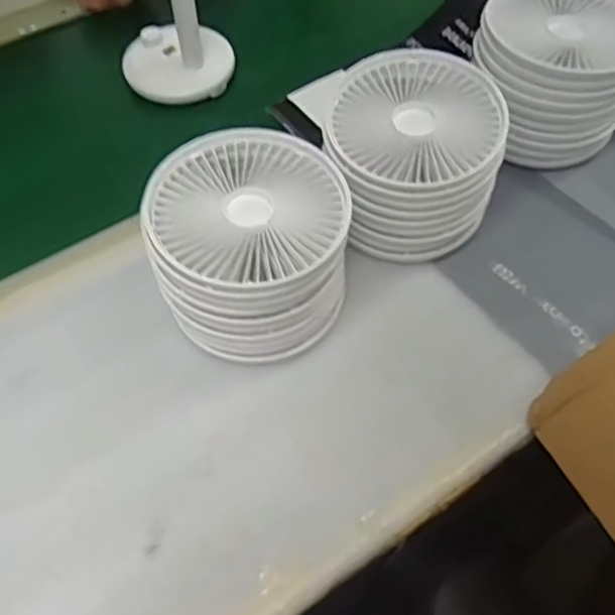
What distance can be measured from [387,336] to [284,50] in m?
0.563

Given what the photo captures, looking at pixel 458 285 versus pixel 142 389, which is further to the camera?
pixel 458 285

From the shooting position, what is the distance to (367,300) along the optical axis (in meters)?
0.516

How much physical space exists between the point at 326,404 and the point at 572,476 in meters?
0.170

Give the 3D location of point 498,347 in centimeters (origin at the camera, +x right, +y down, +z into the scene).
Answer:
(14.2, 3.0, 48.9)

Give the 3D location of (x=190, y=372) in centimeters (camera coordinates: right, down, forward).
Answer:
(-8.6, 4.7, 48.1)

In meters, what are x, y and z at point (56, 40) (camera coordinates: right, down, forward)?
(-0.330, -0.351, 0.868)

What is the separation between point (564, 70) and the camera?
50.1cm

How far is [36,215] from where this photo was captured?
920mm

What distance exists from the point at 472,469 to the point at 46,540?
0.282 metres

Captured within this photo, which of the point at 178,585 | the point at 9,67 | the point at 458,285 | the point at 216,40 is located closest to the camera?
the point at 178,585

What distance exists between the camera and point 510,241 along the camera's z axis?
1.790 ft

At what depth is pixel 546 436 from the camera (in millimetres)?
449

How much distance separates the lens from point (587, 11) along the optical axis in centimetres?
56.2

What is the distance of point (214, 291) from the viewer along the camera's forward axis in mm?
404

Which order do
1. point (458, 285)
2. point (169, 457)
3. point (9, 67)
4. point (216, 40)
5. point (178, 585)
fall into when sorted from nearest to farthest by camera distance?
point (178, 585) < point (169, 457) < point (458, 285) < point (216, 40) < point (9, 67)

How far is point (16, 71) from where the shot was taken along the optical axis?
0.859m

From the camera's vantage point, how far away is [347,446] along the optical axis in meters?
0.454

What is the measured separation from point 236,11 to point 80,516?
2.208ft

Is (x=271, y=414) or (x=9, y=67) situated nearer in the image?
(x=271, y=414)

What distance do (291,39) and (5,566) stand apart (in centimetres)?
74.8

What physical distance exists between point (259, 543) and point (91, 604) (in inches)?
4.21
